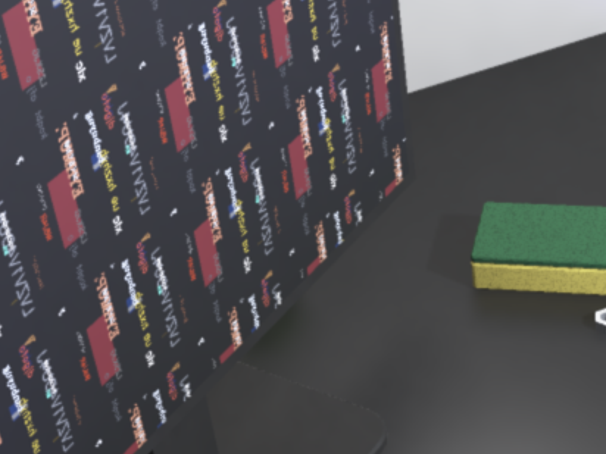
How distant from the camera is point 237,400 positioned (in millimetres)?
1099

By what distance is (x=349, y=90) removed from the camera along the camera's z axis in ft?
3.47

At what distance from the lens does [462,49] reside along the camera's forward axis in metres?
1.40

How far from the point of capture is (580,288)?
1.16m

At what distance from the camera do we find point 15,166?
809 mm

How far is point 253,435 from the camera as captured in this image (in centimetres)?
106.9

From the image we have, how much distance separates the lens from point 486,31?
1.40 m
